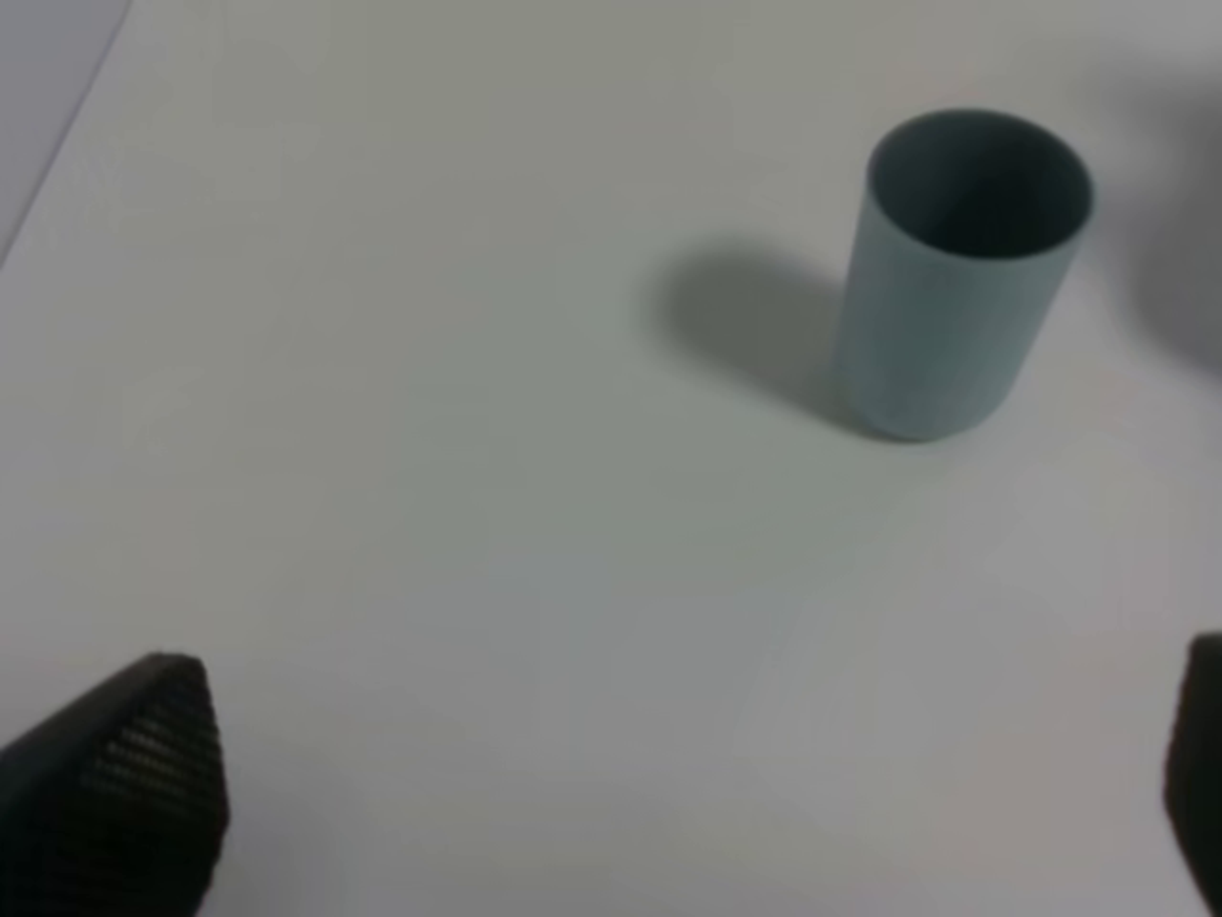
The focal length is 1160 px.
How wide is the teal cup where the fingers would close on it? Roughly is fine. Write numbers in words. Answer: Six centimetres
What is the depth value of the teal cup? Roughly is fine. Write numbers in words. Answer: Thirty-four centimetres
